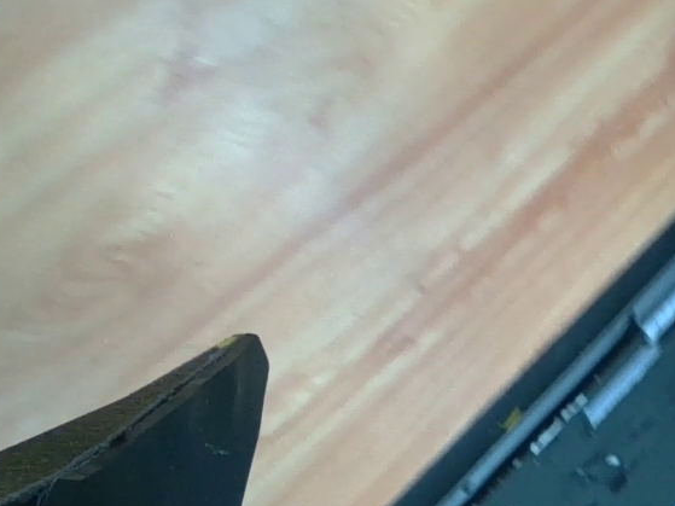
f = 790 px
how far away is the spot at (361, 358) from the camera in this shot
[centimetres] 33.9cm
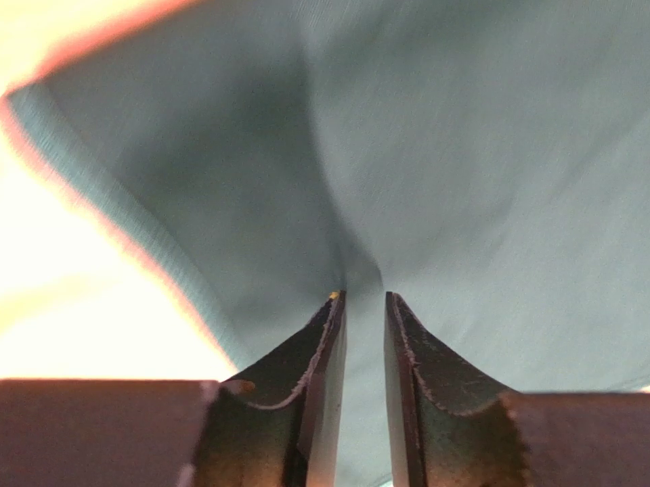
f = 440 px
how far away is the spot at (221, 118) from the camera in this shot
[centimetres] 11.6cm
